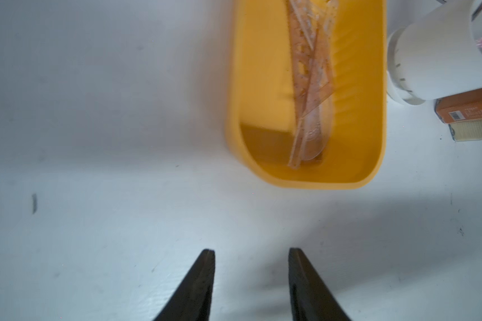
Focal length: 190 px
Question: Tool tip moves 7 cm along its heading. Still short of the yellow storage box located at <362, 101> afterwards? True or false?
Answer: true

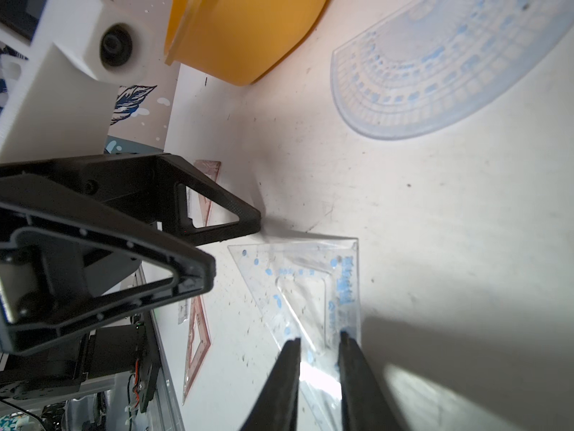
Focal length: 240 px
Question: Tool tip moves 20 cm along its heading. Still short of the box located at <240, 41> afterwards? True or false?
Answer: false

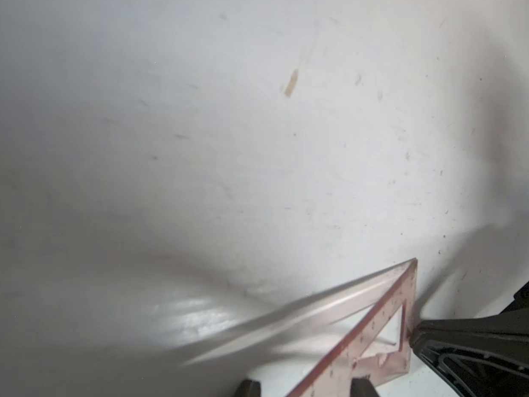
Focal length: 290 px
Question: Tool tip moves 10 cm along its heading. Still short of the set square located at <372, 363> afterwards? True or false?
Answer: false

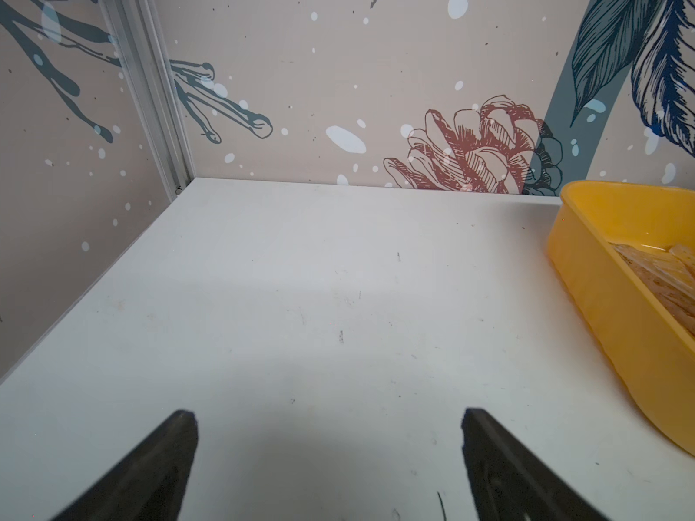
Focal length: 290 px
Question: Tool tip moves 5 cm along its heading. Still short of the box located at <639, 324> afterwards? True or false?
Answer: true

